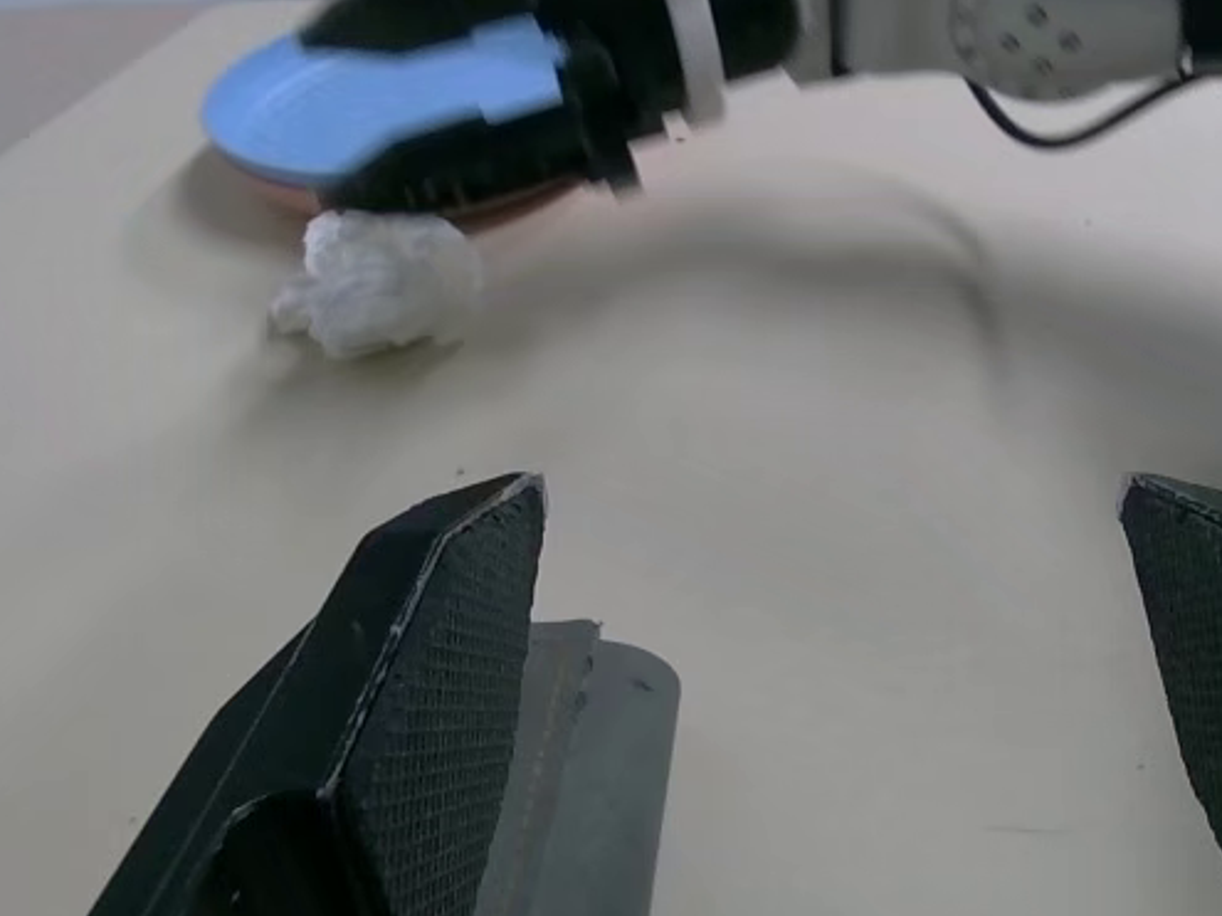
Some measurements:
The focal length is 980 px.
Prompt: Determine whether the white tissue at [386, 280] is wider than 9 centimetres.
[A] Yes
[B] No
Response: B

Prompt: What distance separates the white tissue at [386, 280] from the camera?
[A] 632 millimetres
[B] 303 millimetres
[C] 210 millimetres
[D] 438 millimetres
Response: B

